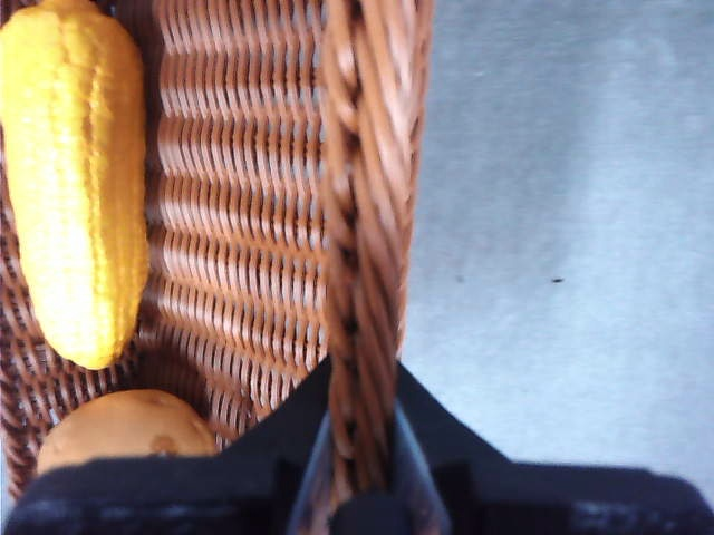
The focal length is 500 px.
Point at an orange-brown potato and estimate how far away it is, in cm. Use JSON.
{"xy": [124, 428], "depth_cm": 19.1}
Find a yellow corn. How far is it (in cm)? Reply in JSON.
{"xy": [78, 180], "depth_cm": 18.2}
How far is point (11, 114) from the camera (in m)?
0.177
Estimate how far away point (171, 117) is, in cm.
19.5
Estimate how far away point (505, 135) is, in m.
0.277
